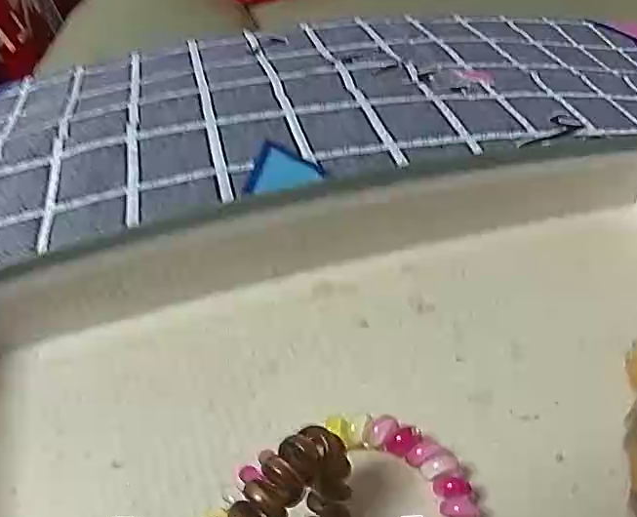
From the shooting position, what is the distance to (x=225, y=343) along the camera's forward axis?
18.0 centimetres

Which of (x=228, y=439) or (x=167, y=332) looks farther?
(x=167, y=332)

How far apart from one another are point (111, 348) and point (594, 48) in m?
0.40

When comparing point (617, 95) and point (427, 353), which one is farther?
point (617, 95)

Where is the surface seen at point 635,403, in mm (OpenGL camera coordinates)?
(97, -39, -161)

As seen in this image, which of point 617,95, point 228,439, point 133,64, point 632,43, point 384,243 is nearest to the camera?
point 228,439

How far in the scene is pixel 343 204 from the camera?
19.5 cm

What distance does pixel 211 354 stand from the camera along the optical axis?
0.18 m

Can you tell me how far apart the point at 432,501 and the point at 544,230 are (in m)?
0.13

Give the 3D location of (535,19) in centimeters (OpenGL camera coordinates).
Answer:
(17.3, 19.7, -43.7)

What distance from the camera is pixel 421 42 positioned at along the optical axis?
0.38 m

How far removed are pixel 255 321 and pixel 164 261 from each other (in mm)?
34

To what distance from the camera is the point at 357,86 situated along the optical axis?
1.054 feet

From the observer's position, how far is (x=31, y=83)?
14.57 inches

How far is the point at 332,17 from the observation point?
755mm

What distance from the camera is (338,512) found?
0.416 feet

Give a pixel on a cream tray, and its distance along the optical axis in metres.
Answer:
[164, 336], 0.183 metres

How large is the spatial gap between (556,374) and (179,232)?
0.12 meters
